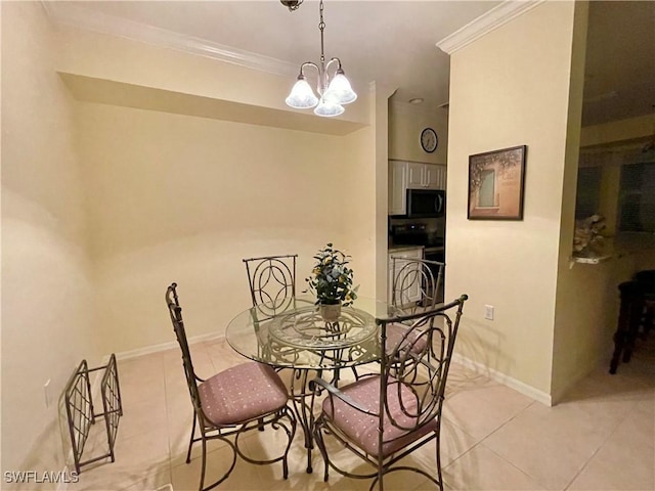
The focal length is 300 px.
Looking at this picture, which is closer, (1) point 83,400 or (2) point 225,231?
(1) point 83,400

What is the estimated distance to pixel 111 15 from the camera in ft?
7.02

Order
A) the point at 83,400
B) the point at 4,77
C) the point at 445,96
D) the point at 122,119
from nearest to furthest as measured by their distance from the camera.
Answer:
the point at 4,77 < the point at 83,400 < the point at 122,119 < the point at 445,96

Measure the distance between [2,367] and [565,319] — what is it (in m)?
3.07

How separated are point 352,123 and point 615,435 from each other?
3291mm

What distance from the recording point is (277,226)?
3545 millimetres

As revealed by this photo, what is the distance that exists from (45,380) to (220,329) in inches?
73.6

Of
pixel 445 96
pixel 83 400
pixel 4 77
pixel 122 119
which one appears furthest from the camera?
pixel 445 96

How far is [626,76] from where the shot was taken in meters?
3.05

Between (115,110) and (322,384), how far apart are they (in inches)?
115

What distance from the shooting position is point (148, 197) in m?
2.86

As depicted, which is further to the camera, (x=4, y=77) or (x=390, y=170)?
(x=390, y=170)

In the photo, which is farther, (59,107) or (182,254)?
(182,254)

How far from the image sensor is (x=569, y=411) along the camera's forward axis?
2.01 metres

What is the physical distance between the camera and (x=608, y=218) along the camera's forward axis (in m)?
2.64

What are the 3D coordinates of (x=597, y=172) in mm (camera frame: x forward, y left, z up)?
(2514, -2255, 612)

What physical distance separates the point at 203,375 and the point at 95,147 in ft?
7.14

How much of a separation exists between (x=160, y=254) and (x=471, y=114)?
3.07 meters

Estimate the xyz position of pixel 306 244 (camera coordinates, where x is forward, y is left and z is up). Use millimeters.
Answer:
(3744, 261, 6)

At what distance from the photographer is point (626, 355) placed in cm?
250

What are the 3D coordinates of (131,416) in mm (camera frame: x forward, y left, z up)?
(2037, 1328, -1162)

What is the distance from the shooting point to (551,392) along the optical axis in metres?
2.08

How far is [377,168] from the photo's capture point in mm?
3473
